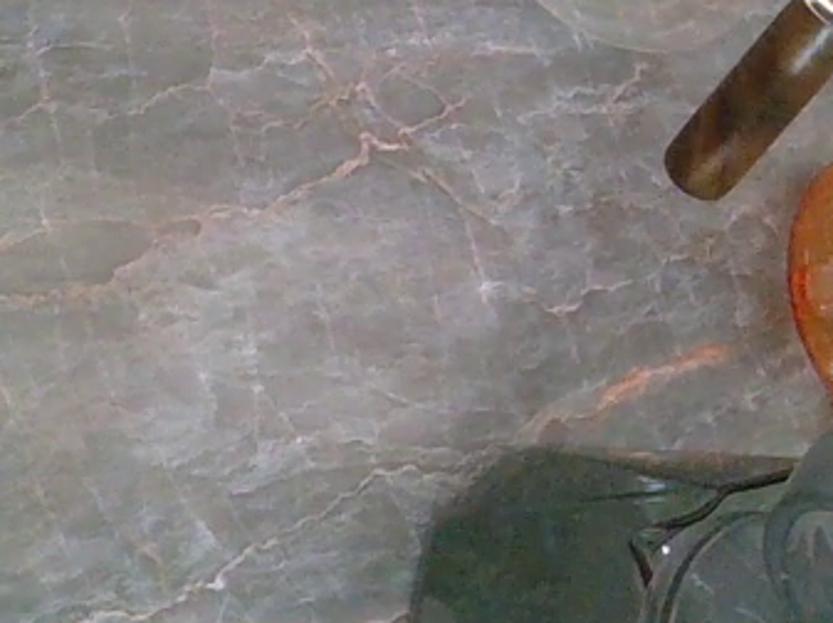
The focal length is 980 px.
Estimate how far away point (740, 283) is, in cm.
32.6
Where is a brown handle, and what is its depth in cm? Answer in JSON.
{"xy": [802, 53], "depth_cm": 24.5}
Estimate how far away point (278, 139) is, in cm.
26.2
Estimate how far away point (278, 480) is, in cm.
24.4
